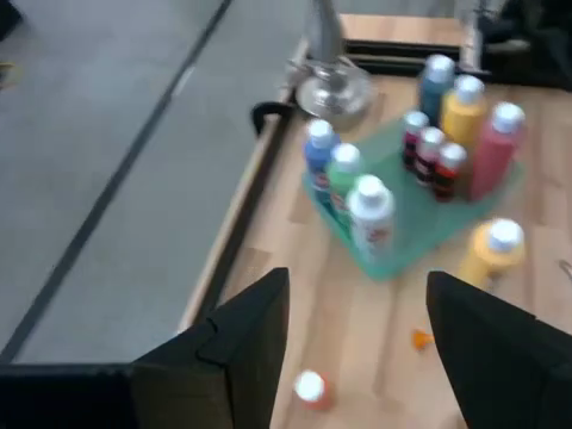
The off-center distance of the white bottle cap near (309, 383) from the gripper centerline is 2.5 cm left.
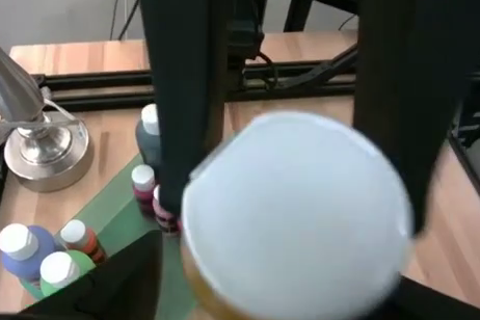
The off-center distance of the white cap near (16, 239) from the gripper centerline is 17.3 cm left.
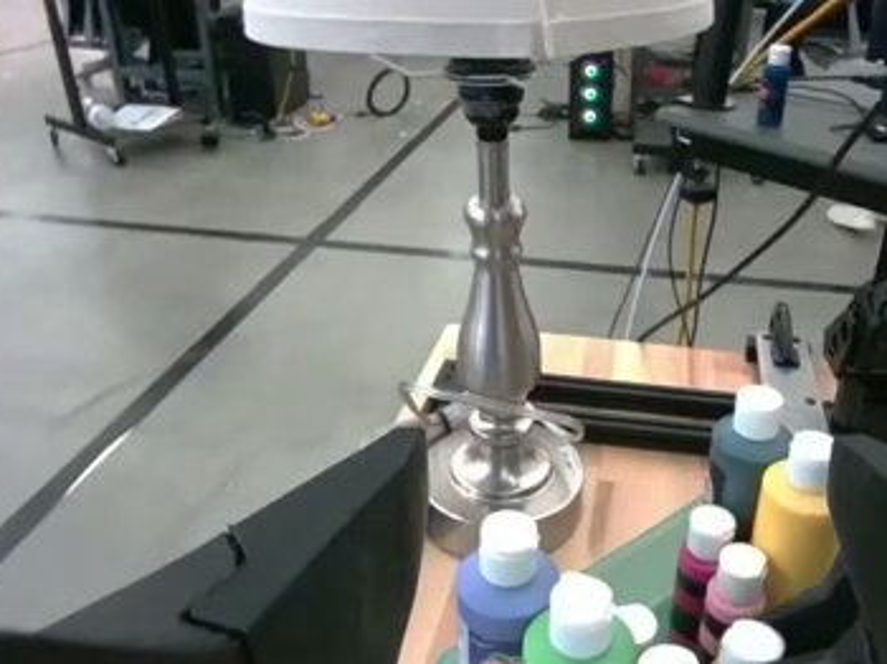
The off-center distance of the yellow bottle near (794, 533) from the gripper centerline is 11.9 cm right.
